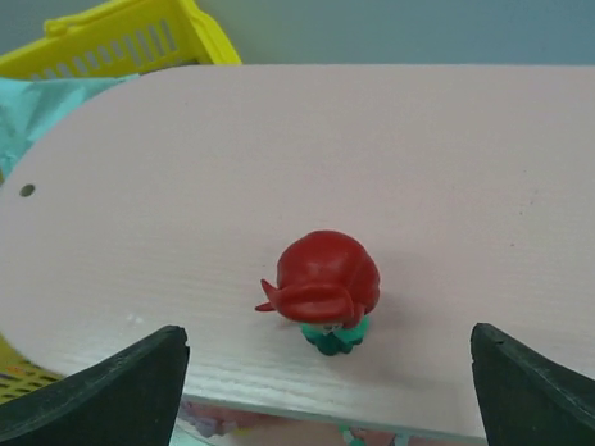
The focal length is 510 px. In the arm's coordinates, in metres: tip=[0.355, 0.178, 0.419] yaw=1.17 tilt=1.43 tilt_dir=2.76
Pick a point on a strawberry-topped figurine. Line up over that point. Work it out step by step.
Strawberry-topped figurine: pixel (325, 291)
Where the gripper would land: (347, 384)
Gap right in the picture ≈ 0.000 m
Gap up in the picture ≈ 0.012 m
Picture right, in the arm's axes = (cos(yaw), sin(yaw)) = (cos(1.17), sin(1.17)) = (0.390, 0.921)
Picture up, in the arm's axes = (-sin(yaw), cos(yaw)) = (-0.921, 0.390)
Move = gap right · picture right + gap up · picture up = 0.000 · (0.390, 0.921) + 0.012 · (-0.921, 0.390) = (-0.011, 0.005) m
Goal = tip + move = (0.355, 0.178) + (-0.011, 0.005) = (0.344, 0.183) m
Distance to move = √((-0.011)² + 0.005²) = 0.012 m
Lined up before moving (within 0.02 m)? 0.012 < 0.02, so yes
